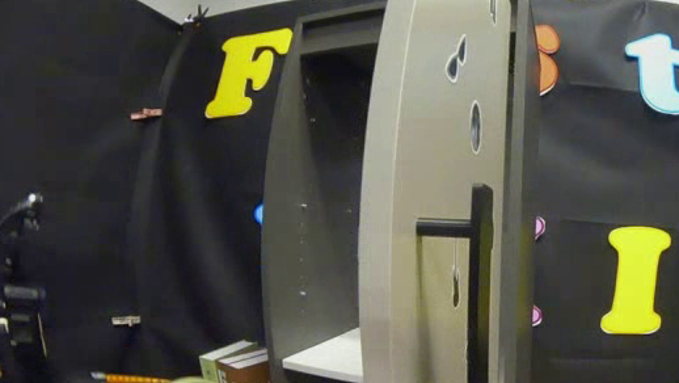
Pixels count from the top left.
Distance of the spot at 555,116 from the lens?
~87.2 centimetres
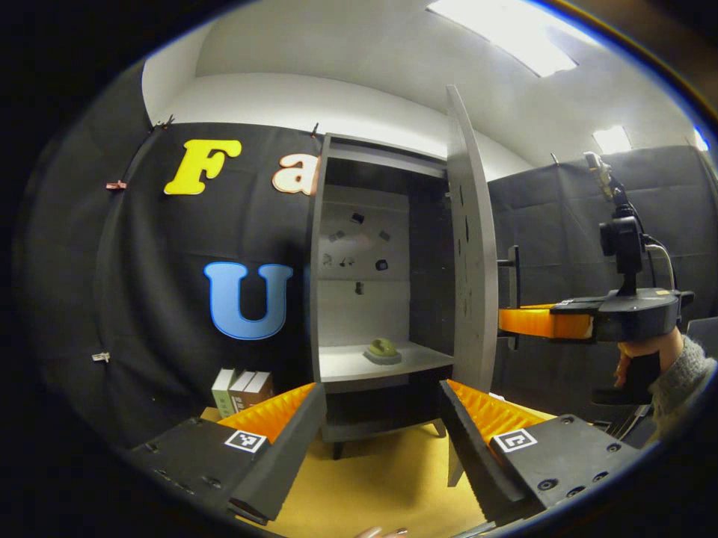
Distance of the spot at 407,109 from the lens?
~131.8 centimetres
